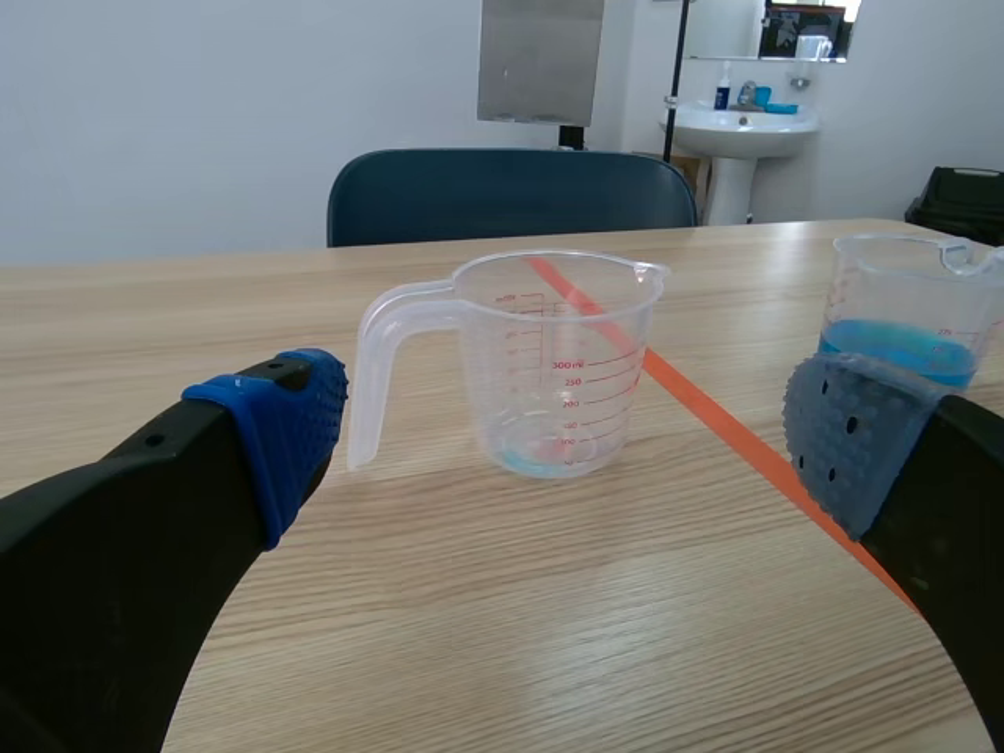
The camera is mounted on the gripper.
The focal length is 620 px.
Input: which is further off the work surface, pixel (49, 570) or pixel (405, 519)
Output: Pixel (49, 570).
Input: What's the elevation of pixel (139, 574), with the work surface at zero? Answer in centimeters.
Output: Roughly 12.0 cm.
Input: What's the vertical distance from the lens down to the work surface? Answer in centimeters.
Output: Roughly 17.2 cm.
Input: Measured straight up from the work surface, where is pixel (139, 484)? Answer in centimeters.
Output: Roughly 13.0 cm.
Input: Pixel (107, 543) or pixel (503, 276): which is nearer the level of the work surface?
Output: Pixel (503, 276).
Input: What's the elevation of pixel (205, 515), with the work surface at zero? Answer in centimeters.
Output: Roughly 11.9 cm.
